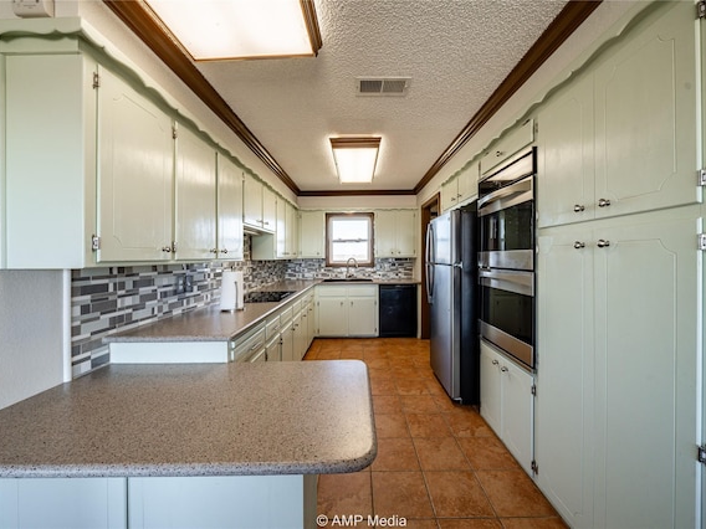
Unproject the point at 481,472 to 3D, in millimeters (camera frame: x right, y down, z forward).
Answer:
(808, 1305, 1987)

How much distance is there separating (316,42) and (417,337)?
446 centimetres

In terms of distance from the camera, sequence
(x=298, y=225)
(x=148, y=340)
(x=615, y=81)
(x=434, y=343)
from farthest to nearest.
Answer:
(x=298, y=225), (x=434, y=343), (x=148, y=340), (x=615, y=81)

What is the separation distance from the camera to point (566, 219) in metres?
1.50

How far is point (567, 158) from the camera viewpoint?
4.90ft

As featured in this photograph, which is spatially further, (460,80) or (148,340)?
(460,80)

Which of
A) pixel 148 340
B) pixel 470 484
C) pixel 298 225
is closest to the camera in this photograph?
pixel 148 340

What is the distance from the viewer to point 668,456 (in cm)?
102

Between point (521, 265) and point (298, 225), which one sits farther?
point (298, 225)

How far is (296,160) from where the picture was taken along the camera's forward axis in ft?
12.5

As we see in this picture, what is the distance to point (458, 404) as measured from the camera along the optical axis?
2895mm

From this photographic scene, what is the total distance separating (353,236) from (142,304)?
4011mm

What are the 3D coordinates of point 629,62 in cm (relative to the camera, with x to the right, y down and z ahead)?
(102, -74, 115)

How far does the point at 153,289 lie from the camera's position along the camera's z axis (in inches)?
81.0

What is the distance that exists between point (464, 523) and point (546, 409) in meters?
0.73

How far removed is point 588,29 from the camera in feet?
4.72

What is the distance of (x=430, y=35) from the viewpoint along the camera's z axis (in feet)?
5.45

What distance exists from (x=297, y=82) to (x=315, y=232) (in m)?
3.42

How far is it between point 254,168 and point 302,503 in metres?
3.00

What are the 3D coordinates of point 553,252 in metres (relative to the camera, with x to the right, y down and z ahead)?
(1.03, -0.06, 1.61)

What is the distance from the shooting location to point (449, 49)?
5.78 feet

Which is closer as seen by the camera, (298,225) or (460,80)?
(460,80)

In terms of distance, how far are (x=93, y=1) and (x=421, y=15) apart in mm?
1412
